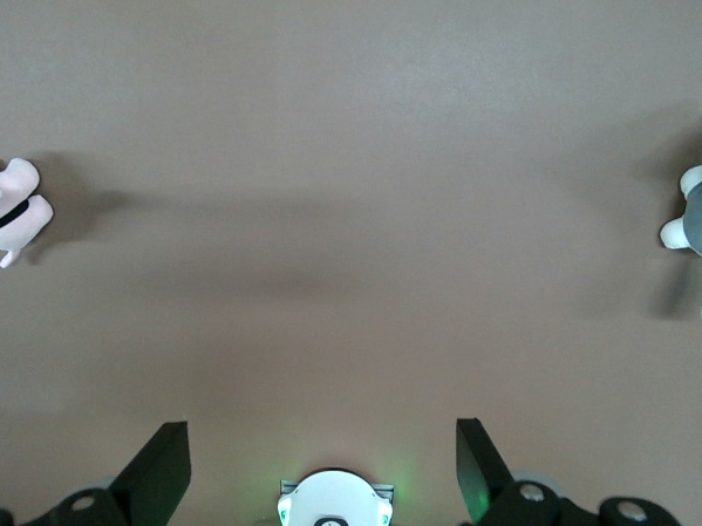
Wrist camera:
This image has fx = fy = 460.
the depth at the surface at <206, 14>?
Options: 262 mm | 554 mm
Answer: 554 mm
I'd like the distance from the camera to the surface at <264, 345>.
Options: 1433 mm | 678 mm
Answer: 678 mm
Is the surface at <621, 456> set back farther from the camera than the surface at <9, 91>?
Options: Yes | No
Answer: Yes
